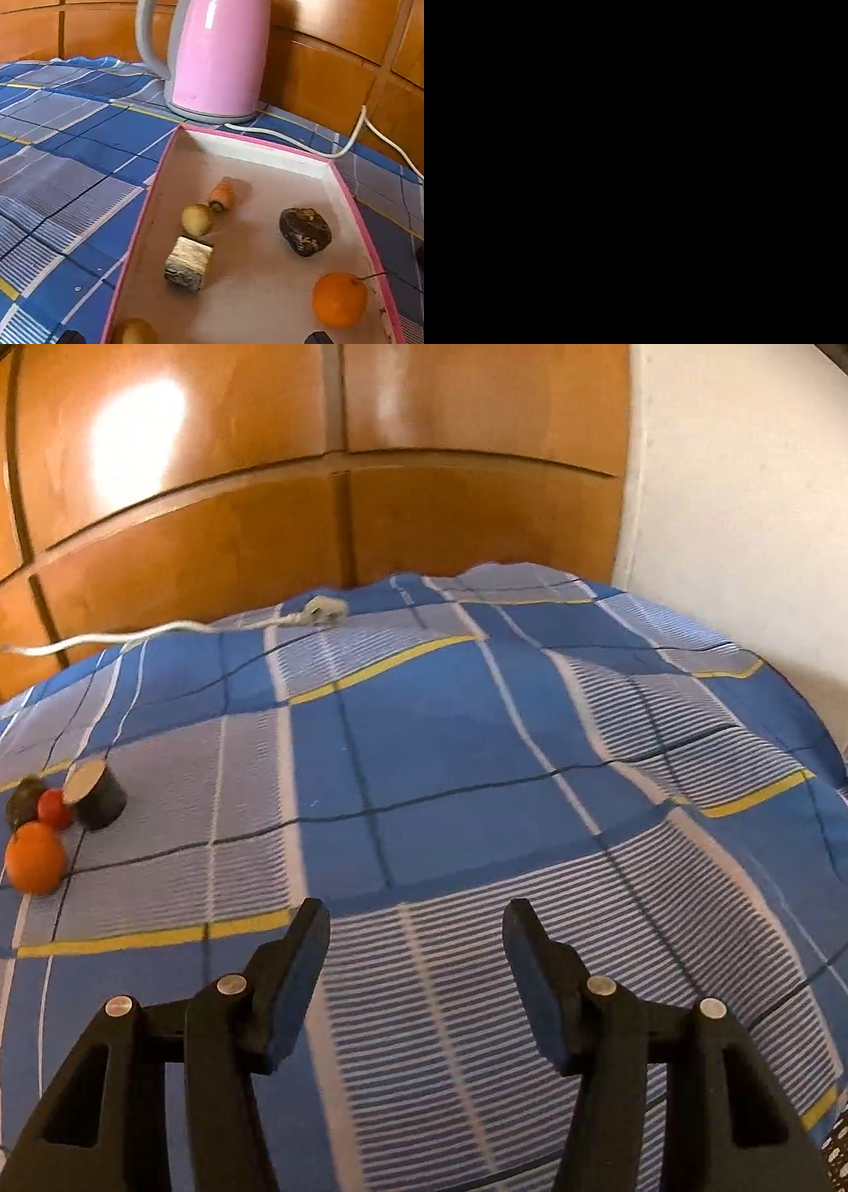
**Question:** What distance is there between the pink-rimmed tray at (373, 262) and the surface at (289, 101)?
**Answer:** 40.3 centimetres

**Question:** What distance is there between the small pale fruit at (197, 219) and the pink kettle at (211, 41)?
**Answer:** 26.0 centimetres

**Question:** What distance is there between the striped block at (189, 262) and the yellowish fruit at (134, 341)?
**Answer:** 5.9 centimetres

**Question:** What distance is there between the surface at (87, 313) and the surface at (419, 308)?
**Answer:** 29.0 centimetres

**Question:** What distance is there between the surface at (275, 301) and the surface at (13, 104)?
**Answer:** 50.4 centimetres

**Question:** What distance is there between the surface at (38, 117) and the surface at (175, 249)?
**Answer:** 33.6 centimetres

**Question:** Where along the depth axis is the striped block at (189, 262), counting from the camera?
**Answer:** 17.0 centimetres

